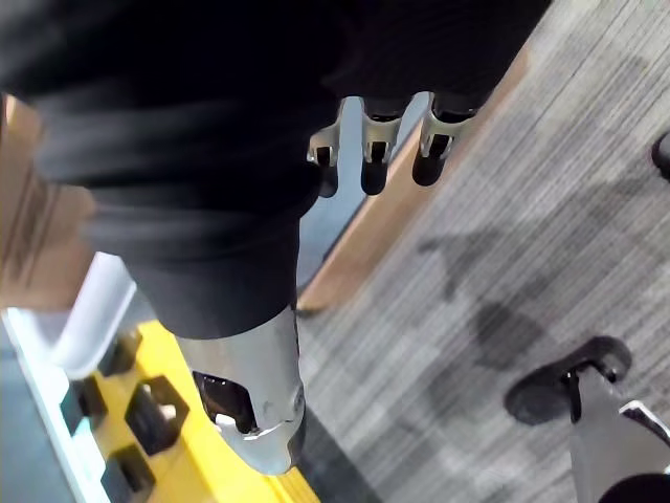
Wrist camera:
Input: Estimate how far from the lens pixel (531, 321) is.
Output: 51.7 centimeters
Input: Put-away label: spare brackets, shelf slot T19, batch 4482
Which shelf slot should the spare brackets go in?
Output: The spare brackets should go in shelf slot T19.
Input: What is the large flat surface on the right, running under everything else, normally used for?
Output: It is a floor, used for walking and standing things on.
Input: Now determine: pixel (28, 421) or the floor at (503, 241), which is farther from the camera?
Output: pixel (28, 421)
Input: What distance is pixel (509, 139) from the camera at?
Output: 53.4 centimeters
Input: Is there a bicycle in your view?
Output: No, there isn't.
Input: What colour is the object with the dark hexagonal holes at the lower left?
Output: Bright yellow.
